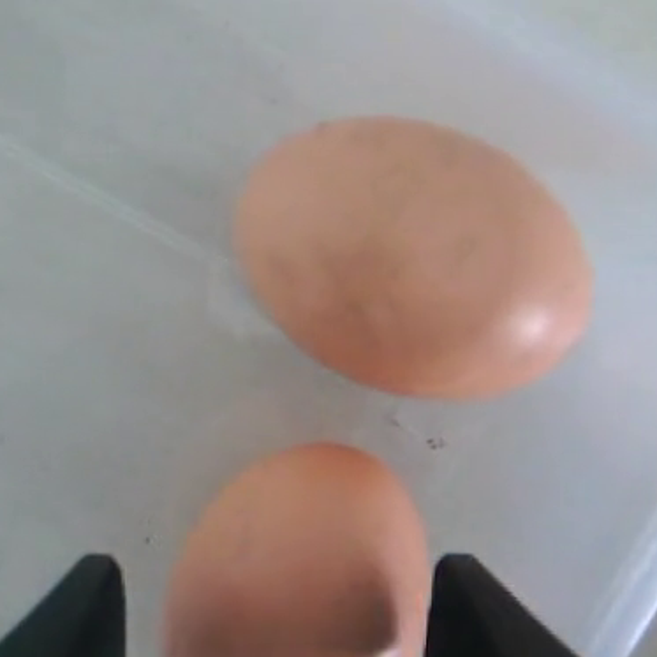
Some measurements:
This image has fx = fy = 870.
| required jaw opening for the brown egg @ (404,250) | 53 millimetres. |
